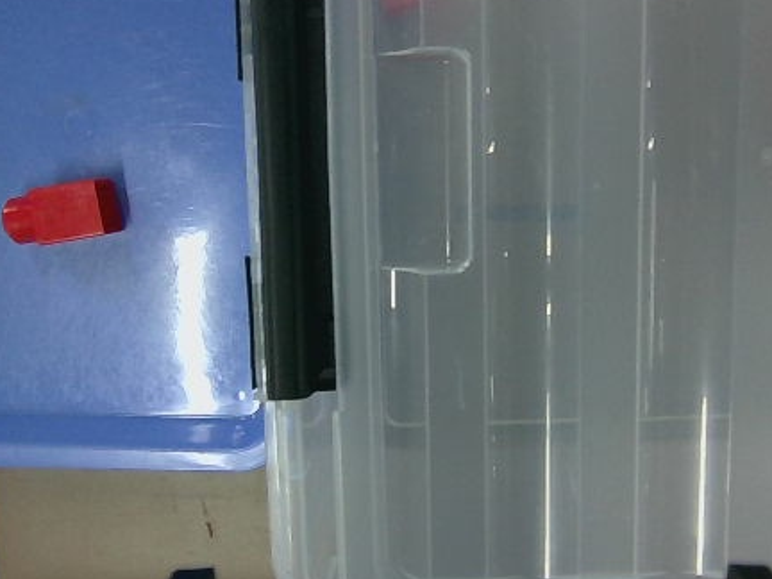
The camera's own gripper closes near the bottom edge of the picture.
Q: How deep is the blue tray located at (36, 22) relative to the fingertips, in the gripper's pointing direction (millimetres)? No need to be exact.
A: 323mm
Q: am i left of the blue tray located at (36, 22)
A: No
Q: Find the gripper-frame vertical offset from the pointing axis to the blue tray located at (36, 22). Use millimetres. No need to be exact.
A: Up 168mm
